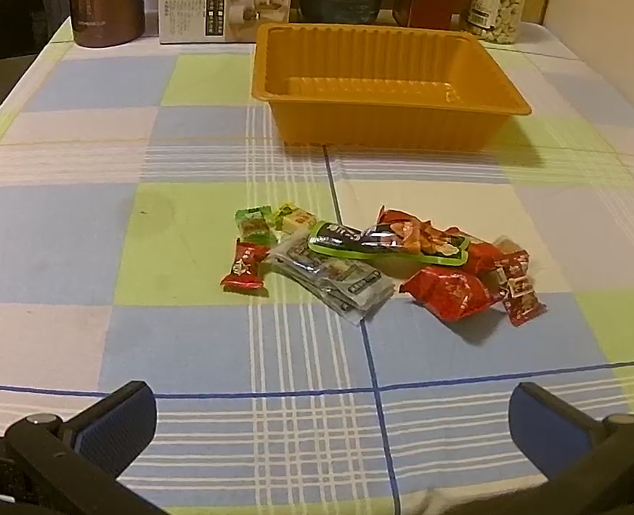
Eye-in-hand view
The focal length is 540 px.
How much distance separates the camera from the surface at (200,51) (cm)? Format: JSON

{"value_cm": 69.5}

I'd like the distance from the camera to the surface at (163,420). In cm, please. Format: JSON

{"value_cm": 30.8}

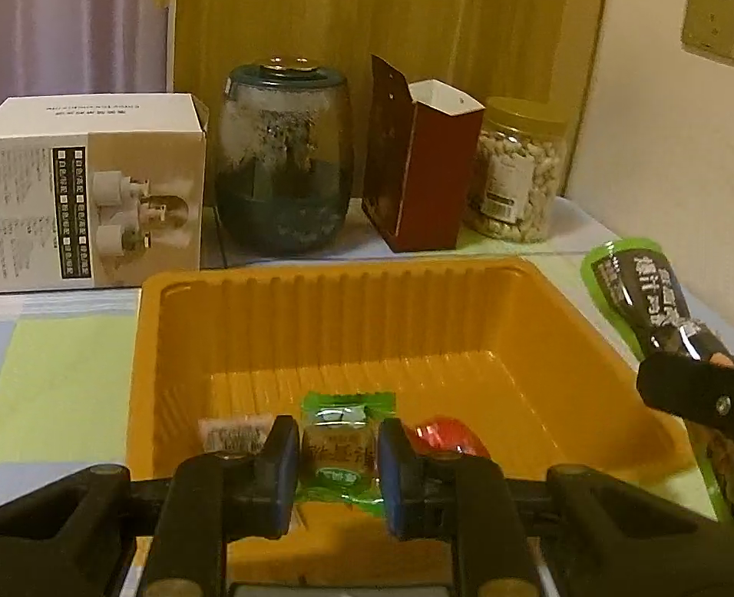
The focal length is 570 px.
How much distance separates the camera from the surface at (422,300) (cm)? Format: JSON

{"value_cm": 39.6}

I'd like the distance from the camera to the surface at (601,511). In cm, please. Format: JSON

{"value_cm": 8.0}

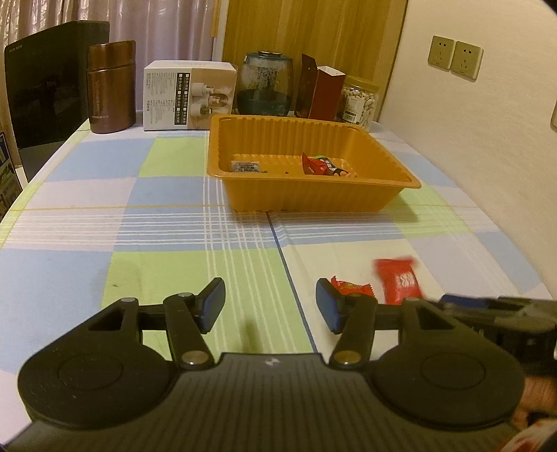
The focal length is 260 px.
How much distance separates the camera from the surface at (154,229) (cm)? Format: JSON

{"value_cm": 26.9}

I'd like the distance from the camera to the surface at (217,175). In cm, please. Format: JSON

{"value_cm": 25.2}

